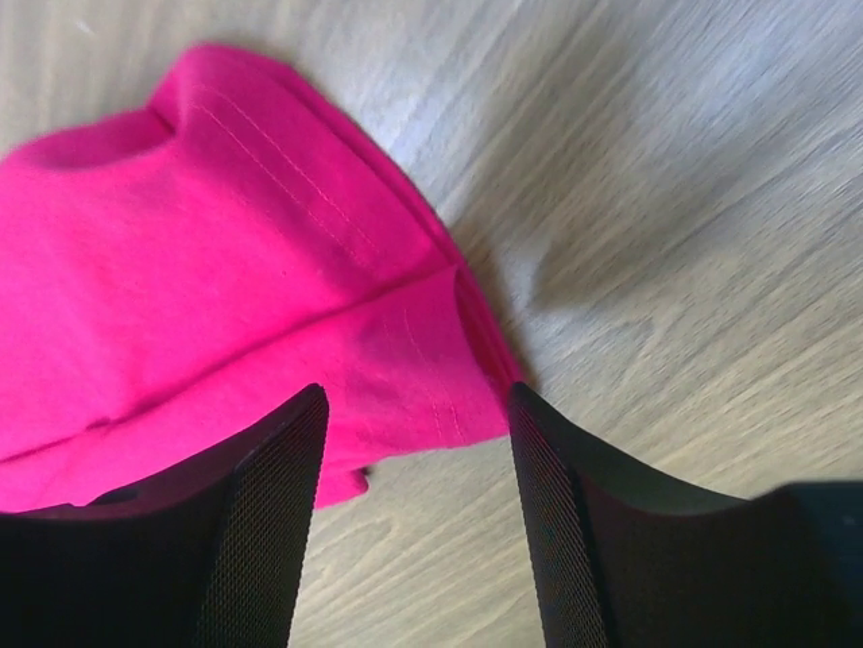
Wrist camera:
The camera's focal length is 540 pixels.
What is the lateral distance, with direction, from the gripper tips to the cloth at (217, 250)?
(A) 59 millimeters left (B) 59 millimeters right
-> A
Range to the cloth?
(A) 318 millimeters (B) 78 millimeters (C) 642 millimeters (D) 157 millimeters
-> D
